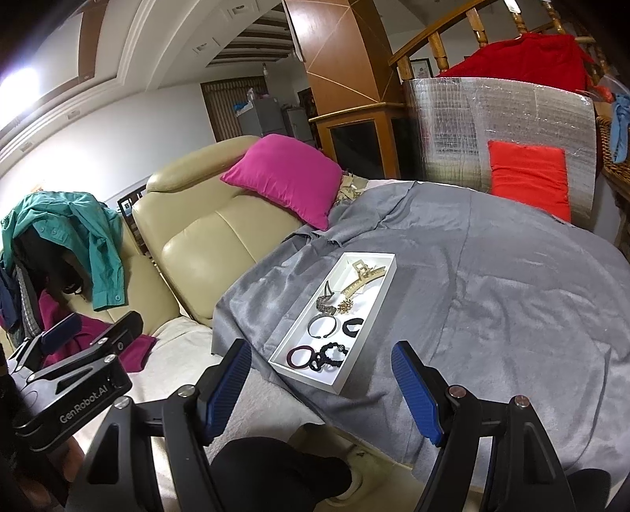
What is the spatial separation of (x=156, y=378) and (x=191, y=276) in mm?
324

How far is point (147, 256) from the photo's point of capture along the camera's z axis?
72.6 cm

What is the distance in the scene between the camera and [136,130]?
252.8 centimetres

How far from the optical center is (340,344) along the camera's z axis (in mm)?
442

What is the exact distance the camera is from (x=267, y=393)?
427mm

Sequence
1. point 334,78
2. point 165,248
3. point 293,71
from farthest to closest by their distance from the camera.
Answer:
point 293,71 > point 334,78 > point 165,248

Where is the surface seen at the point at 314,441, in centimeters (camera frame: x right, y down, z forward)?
(-1.2, 44.7, 55.1)

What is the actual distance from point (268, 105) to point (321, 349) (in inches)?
189.76

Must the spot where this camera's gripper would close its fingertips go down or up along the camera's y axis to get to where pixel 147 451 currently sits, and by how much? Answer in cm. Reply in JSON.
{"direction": "down", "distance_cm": 4.0}

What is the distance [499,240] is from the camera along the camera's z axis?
57.3 cm

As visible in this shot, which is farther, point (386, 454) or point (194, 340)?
point (194, 340)

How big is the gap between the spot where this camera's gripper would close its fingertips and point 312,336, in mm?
356

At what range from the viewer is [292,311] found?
561mm

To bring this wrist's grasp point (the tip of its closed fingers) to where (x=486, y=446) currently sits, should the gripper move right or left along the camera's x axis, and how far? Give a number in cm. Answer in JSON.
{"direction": "right", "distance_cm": 22.0}

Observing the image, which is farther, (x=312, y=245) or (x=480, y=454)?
(x=312, y=245)

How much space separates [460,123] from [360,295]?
3.382ft

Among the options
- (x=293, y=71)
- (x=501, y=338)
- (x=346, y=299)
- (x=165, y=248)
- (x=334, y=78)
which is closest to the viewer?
(x=501, y=338)

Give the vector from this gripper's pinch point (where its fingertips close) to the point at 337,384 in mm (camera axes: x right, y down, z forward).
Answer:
(28, 131, 225)

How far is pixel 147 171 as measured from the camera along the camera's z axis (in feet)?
9.609

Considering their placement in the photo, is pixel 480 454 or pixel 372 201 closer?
pixel 480 454

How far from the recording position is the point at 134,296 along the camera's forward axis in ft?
1.976

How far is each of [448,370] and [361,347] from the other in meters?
0.161

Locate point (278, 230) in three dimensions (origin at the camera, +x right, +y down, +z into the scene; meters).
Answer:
(-0.135, -0.156, 0.788)

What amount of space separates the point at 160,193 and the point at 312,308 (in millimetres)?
688

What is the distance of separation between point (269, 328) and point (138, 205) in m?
0.680

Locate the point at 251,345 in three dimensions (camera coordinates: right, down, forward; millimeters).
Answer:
(-151, 152, 516)

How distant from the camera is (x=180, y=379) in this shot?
434 millimetres
